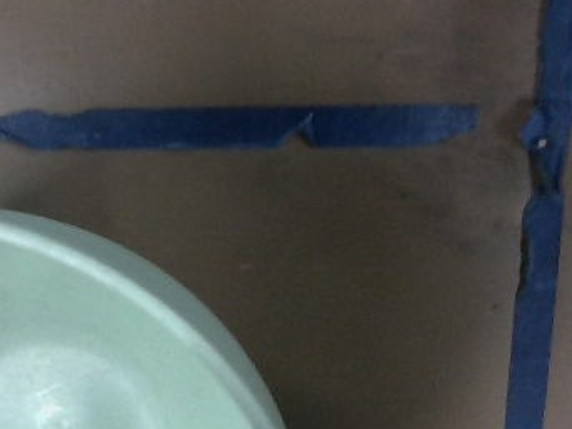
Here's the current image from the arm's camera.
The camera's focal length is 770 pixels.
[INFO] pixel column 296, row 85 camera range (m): 0.19
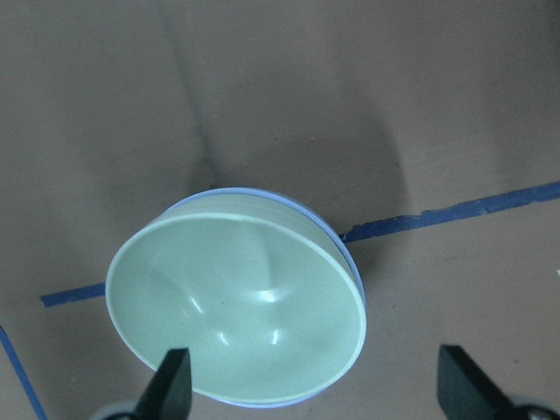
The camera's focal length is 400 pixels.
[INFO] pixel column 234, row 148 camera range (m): 0.26
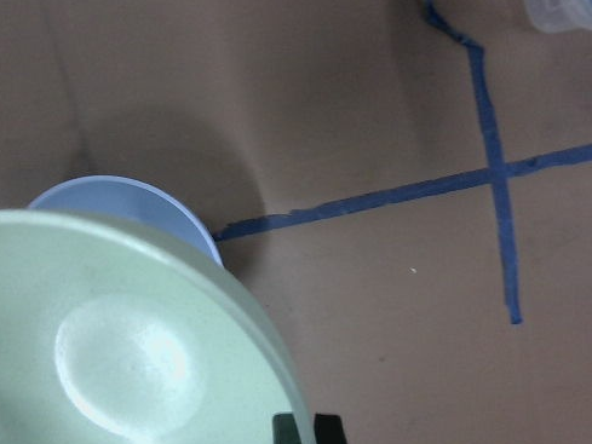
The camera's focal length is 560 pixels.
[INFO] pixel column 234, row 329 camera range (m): 0.17
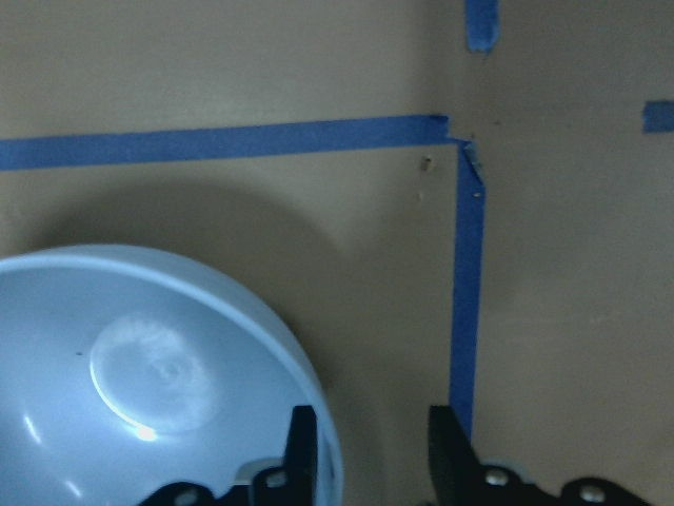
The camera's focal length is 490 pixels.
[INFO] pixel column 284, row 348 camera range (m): 0.15
